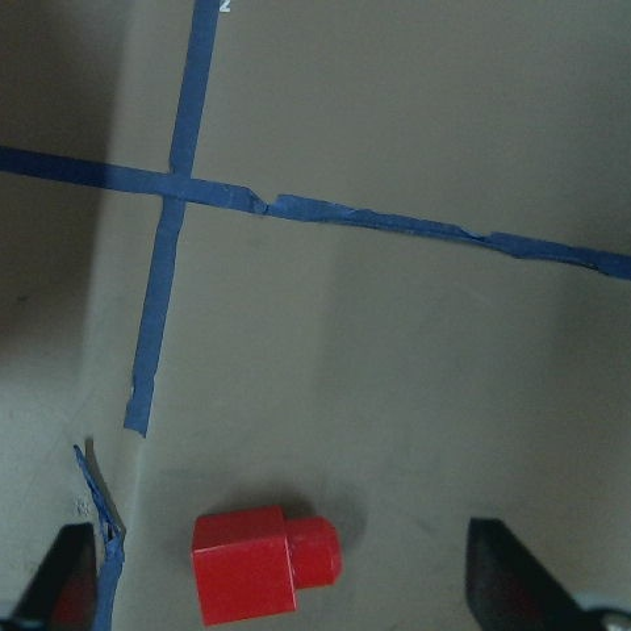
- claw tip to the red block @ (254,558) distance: 7.9 centimeters
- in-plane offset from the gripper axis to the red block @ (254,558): 0.4 centimeters left; 4.2 centimeters down
